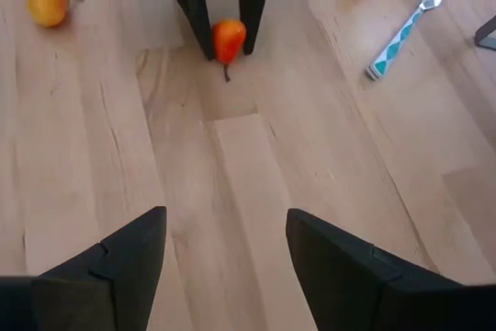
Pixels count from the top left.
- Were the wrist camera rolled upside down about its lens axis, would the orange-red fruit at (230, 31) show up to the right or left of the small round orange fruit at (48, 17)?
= left
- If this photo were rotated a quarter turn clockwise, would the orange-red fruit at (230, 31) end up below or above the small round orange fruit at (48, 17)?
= below
